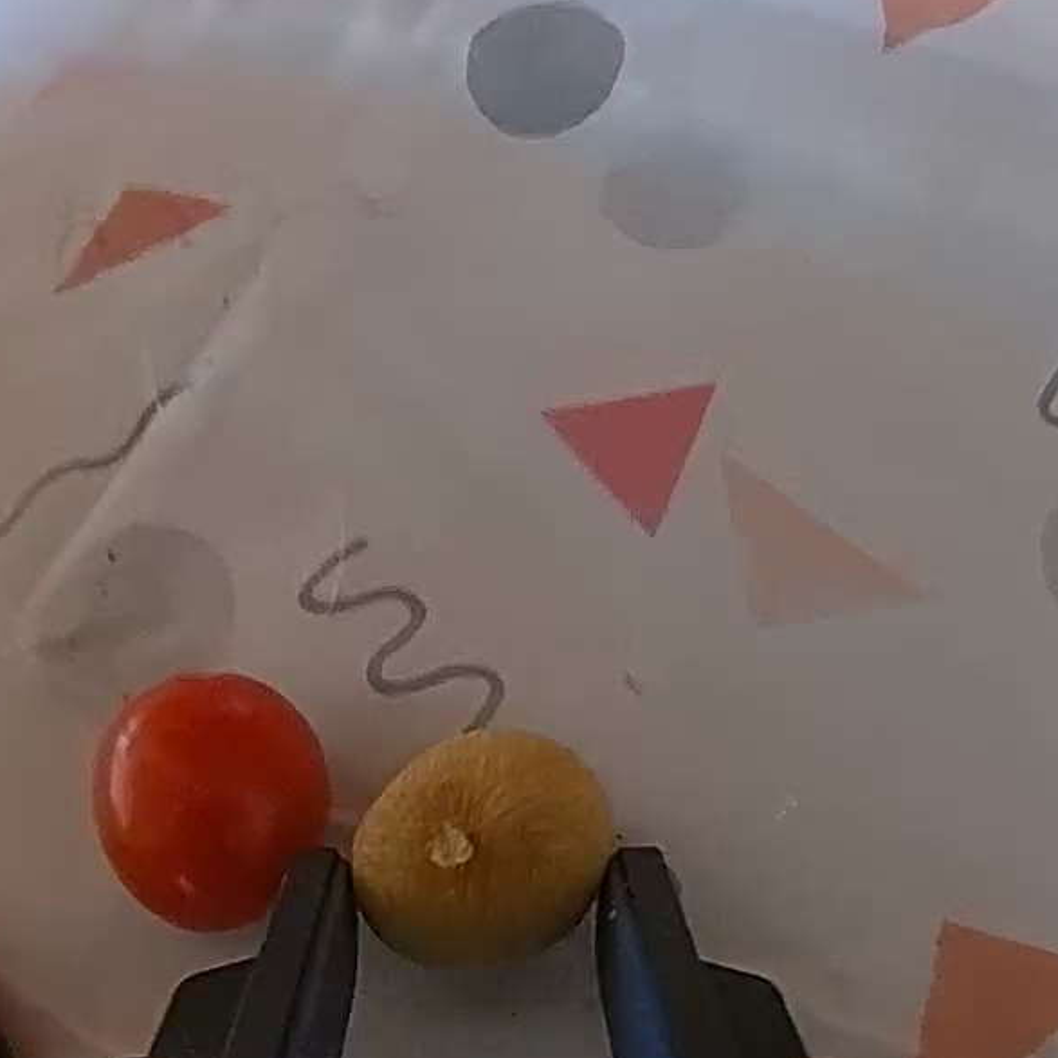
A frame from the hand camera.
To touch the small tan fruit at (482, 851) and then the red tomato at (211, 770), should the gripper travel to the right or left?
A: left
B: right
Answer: A: left
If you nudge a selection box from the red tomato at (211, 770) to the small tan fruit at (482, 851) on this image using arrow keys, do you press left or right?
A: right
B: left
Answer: A: right
